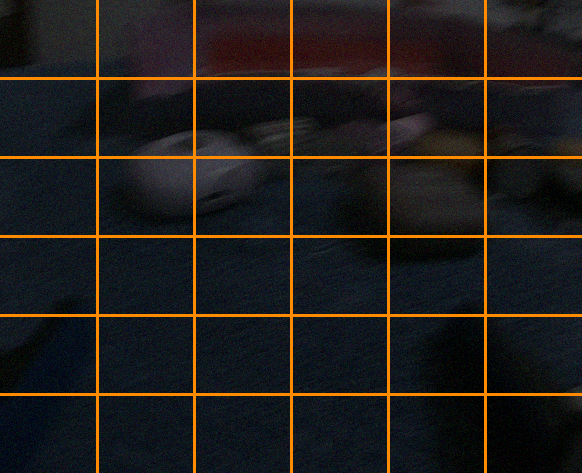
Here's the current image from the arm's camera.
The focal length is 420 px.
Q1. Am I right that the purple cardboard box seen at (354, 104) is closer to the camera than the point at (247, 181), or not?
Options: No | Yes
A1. No

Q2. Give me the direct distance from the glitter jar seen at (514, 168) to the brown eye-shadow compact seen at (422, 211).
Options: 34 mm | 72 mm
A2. 72 mm

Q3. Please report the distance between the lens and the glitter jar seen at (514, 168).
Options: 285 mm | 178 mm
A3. 178 mm

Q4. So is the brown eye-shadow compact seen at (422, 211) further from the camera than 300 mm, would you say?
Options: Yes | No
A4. No

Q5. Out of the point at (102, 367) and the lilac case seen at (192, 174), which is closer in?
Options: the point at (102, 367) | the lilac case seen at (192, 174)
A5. the point at (102, 367)

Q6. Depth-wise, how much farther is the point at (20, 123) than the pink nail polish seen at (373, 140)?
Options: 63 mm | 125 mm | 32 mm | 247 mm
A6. 63 mm

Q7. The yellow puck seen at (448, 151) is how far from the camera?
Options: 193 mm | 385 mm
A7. 193 mm

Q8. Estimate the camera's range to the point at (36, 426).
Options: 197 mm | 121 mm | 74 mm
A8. 74 mm

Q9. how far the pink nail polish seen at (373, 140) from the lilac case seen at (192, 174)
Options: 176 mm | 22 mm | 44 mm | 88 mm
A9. 88 mm

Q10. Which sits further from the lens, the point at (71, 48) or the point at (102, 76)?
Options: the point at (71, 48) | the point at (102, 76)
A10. the point at (71, 48)

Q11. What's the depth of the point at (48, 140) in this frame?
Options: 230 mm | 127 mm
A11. 230 mm

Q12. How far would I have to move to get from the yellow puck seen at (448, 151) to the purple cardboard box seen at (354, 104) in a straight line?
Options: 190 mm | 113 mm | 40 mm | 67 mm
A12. 67 mm

